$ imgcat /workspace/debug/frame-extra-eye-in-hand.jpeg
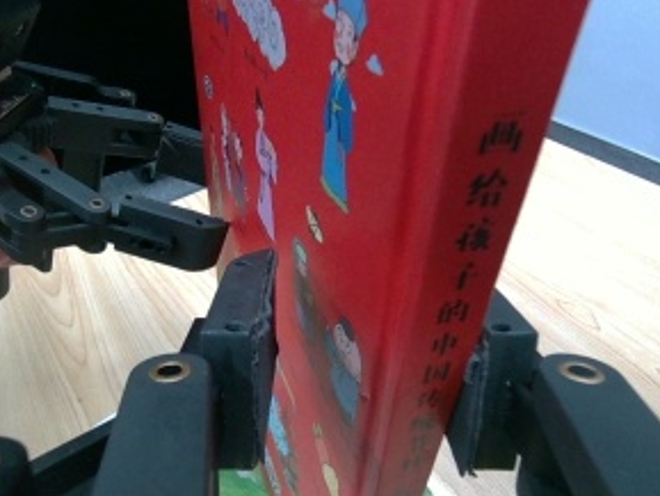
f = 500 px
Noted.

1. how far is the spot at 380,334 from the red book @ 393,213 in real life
Approx. 18 mm.
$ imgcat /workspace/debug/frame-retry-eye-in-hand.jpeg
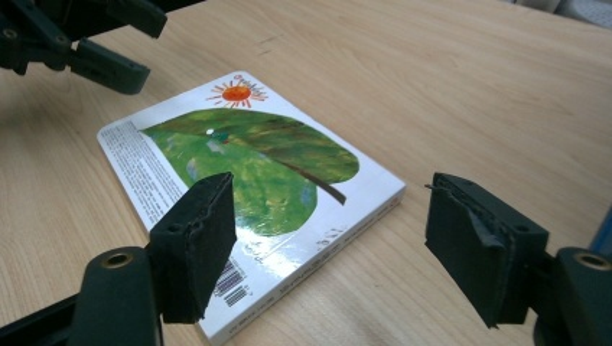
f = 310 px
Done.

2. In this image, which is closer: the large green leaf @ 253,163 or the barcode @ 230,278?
The barcode.
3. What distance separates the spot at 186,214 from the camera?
Approx. 72 mm.
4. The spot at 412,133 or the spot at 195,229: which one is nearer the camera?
The spot at 195,229.
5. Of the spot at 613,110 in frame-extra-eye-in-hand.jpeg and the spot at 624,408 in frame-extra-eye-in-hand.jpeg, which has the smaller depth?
The spot at 624,408 in frame-extra-eye-in-hand.jpeg.
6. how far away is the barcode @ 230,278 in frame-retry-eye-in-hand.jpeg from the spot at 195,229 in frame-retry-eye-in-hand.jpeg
Approx. 87 mm.
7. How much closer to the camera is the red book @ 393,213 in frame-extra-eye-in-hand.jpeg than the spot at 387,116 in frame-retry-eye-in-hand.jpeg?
190 mm.
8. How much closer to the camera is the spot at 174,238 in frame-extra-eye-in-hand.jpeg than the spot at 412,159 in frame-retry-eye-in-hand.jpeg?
32 mm.
